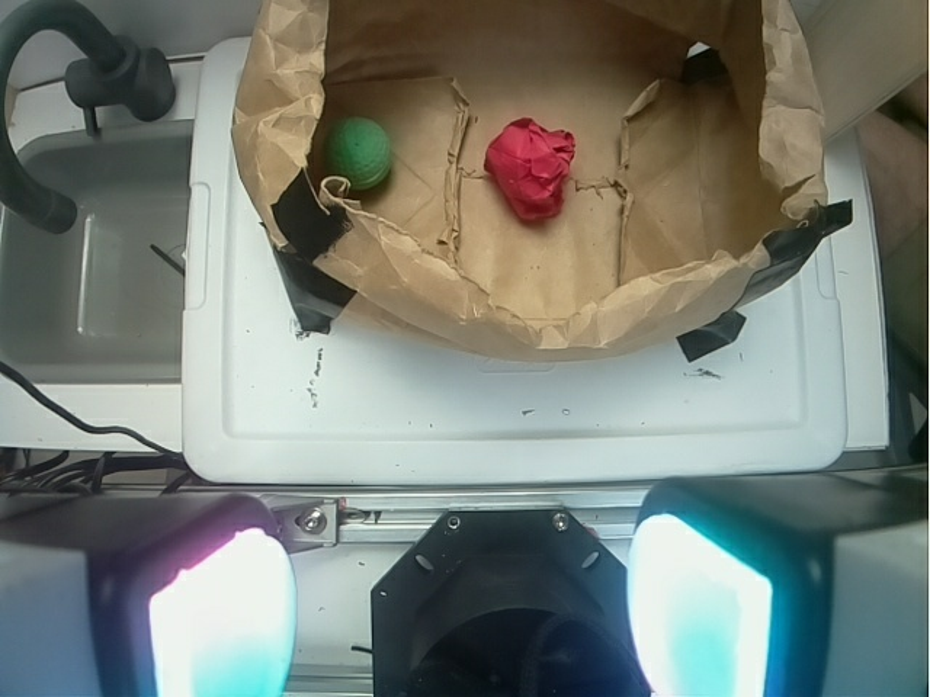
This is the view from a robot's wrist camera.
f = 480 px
**If you faced the camera, which of your ears, right or left, would be farther from the brown paper bag at column 689, row 170?
(A) left
(B) right**
B

**If the camera had to face away from the brown paper bag at column 689, row 170, which way would it rotate, left or right?
(A) left
(B) right**
A

